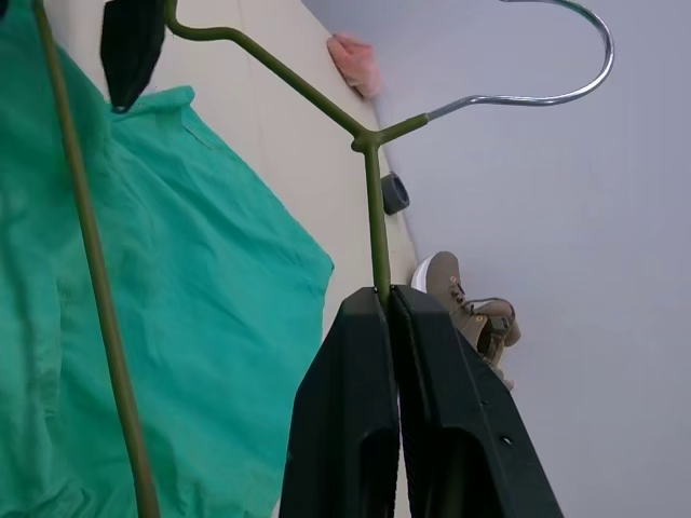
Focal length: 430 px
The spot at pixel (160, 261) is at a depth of 272 mm.
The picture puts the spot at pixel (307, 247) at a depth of 440 mm.
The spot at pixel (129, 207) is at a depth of 268 mm.
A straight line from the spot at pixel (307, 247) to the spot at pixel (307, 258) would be 15 mm long.
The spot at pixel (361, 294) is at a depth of 91 mm.
